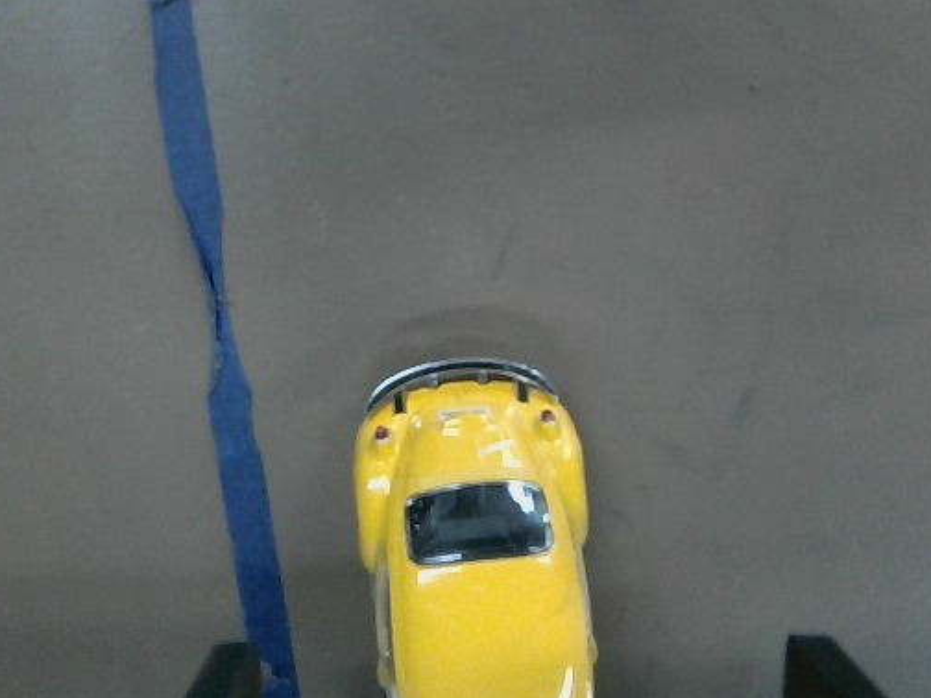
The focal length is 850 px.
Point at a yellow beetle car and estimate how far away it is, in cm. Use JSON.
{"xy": [470, 451], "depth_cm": 16.8}
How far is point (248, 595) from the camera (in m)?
0.20
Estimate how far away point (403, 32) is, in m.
0.18
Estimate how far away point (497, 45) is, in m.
0.18
